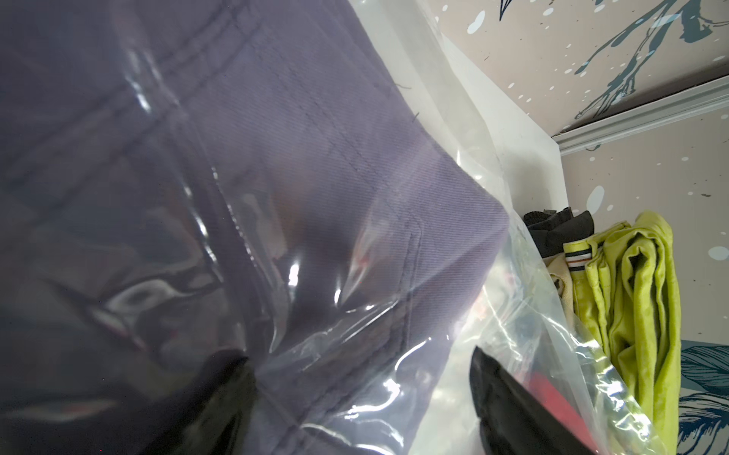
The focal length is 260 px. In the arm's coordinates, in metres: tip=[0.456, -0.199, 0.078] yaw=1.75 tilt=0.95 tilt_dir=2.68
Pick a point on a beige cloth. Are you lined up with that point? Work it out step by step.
Beige cloth: pixel (555, 262)
Where the gripper would land if it went straight down: (289, 341)
Error right in the picture ≈ 0.292 m
Error up in the picture ≈ 0.053 m
Picture right, in the arm's axes = (cos(yaw), sin(yaw)) = (cos(1.75), sin(1.75)) = (-0.178, 0.984)
Picture up, in the arm's axes = (-sin(yaw), cos(yaw)) = (-0.984, -0.178)
Move = error right × picture right + error up × picture up = 0.292 × (-0.178, 0.984) + 0.053 × (-0.984, -0.178) = (-0.104, 0.278) m
New position = tip + move = (0.456, -0.199) + (-0.104, 0.278) = (0.352, 0.079) m
Length of the move = √((-0.104)² + 0.278²) = 0.297 m
Lined up (within 0.02 m)? 0.297 ≥ 0.02, so no
